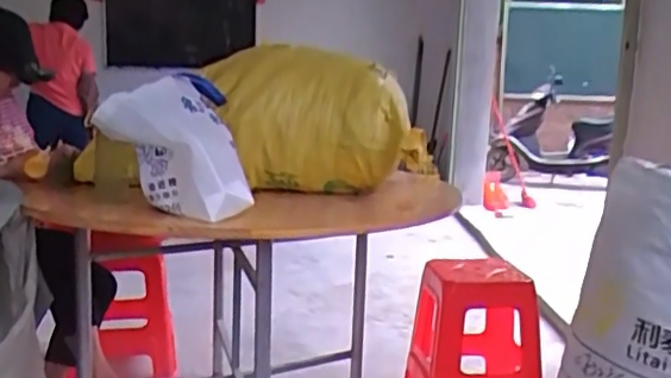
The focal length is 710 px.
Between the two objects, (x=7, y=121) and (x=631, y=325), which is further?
(x=7, y=121)

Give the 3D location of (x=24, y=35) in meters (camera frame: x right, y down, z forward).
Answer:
(-0.724, -0.358, 1.661)

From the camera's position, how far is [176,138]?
1.311 metres

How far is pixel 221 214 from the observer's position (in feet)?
4.330

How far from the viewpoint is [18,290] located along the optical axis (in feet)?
4.643

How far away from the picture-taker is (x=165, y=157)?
1.332 metres

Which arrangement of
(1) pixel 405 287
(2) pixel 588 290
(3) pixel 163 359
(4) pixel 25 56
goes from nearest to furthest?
(2) pixel 588 290 < (4) pixel 25 56 < (3) pixel 163 359 < (1) pixel 405 287

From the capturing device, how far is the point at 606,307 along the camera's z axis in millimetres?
1317

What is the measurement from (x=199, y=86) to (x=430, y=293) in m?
0.933

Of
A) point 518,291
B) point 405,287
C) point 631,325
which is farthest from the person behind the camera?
point 405,287

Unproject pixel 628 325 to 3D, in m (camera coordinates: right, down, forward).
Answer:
(0.508, 0.236, 1.237)

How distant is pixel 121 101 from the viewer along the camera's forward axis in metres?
1.359

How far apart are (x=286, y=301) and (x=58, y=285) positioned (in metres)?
1.268

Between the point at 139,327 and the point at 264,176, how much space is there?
0.984m

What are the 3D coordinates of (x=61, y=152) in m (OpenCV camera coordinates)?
(-0.697, -0.092, 1.815)

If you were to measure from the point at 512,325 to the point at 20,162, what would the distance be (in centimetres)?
130.9

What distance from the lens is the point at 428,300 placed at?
204.1cm

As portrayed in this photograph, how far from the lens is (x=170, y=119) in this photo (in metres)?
1.326

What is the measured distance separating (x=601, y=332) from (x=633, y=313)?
10.0cm

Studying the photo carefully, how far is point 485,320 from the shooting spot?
6.427 feet

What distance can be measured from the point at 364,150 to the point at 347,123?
0.070 meters

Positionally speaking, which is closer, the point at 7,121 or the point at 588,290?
the point at 588,290
